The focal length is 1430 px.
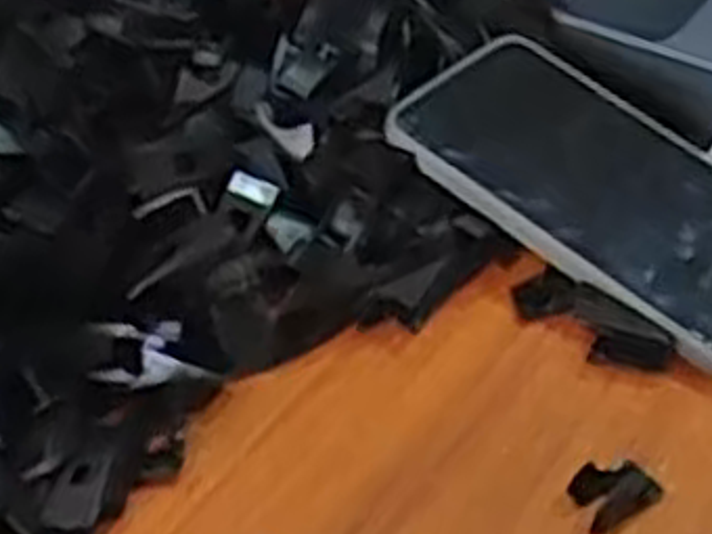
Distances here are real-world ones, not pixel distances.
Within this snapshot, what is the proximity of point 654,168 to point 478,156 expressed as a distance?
0.221 feet

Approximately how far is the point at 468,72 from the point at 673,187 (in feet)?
0.304

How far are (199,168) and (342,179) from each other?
0.055 meters

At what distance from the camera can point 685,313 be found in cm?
47.7

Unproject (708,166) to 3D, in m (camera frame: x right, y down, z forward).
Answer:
(0.133, -0.038, 0.530)

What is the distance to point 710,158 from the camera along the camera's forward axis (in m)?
0.537

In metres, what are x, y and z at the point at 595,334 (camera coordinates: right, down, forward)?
(0.082, 0.023, 0.487)

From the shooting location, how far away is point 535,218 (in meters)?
0.503

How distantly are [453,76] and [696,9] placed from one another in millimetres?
98

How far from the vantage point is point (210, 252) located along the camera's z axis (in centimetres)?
49.9

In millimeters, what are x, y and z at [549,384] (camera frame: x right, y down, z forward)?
(66, 40, 484)

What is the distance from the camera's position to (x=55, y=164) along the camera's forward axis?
499 mm

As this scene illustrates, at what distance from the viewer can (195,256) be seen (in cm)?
49.8

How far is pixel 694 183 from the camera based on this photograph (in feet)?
1.709

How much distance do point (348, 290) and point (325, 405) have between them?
43mm

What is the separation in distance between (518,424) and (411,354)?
4.7 cm

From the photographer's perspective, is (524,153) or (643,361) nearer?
(643,361)

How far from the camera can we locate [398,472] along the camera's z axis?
1.492 ft

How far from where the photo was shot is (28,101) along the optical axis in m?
0.513
